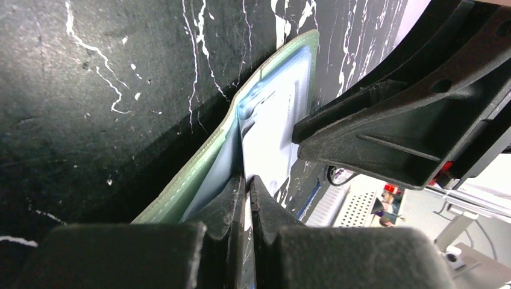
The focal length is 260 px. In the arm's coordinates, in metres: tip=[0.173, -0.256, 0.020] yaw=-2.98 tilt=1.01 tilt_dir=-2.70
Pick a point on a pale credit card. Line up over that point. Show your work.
Pale credit card: pixel (271, 138)
Going straight down, the gripper lands at: (234, 172)
Offset right in the picture ≈ 0.022 m
Offset up in the picture ≈ 0.016 m
Picture right, in the arm's axes = (cos(yaw), sin(yaw)) = (cos(-2.98), sin(-2.98)) = (-0.987, -0.161)
Picture up, in the arm's axes = (-sin(yaw), cos(yaw)) = (0.161, -0.987)
Move = offset right × picture right + offset up × picture up = 0.022 × (-0.987, -0.161) + 0.016 × (0.161, -0.987) = (-0.019, -0.019) m
Target = tip + move = (0.173, -0.256) + (-0.019, -0.019) = (0.154, -0.275) m
Length of the move = √((-0.019)² + (-0.019)²) = 0.027 m
Lined up before moving (within 0.02 m)? 0.027 ≥ 0.02, so no
